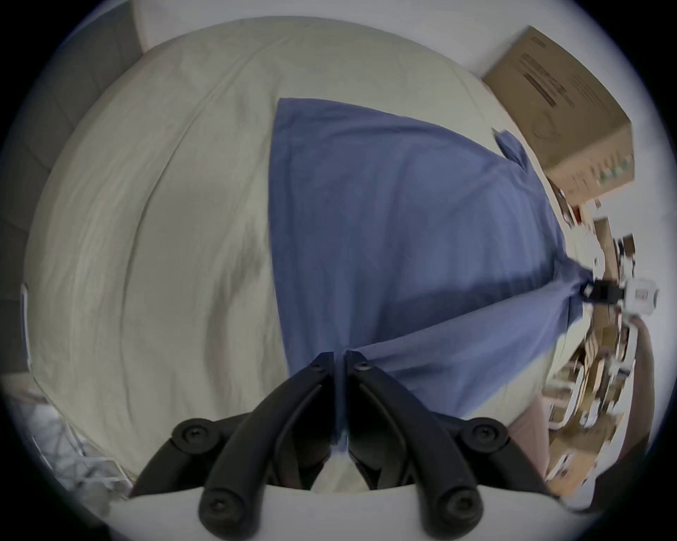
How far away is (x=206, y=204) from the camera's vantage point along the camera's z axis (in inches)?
5.46

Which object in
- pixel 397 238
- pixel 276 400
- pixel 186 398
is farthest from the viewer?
pixel 397 238

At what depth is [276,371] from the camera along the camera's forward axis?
140mm

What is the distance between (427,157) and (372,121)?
0.079 metres

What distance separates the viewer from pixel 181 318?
122 mm

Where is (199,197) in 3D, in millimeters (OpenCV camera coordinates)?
(-119, -64, 138)

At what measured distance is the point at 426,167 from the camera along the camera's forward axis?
19.8cm

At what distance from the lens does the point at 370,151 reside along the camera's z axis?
199mm

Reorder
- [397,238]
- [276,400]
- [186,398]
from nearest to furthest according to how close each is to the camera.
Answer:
1. [276,400]
2. [186,398]
3. [397,238]

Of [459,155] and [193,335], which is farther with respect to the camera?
[459,155]

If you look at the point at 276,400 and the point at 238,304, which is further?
the point at 238,304

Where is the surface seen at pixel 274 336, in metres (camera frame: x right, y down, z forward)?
(-0.049, 0.050, 0.144)

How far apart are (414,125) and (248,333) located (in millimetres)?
298

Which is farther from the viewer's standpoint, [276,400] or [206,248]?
[206,248]

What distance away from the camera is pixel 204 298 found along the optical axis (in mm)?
130

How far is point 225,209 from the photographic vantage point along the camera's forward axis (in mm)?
143

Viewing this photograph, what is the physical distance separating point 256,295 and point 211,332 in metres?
0.048

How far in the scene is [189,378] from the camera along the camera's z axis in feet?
0.382

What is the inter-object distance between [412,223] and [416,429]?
0.605ft

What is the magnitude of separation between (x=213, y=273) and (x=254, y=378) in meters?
0.087

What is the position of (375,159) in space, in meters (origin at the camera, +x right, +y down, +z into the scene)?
(0.041, -0.124, 0.198)

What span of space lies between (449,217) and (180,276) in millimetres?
269

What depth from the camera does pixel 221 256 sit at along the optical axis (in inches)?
5.42
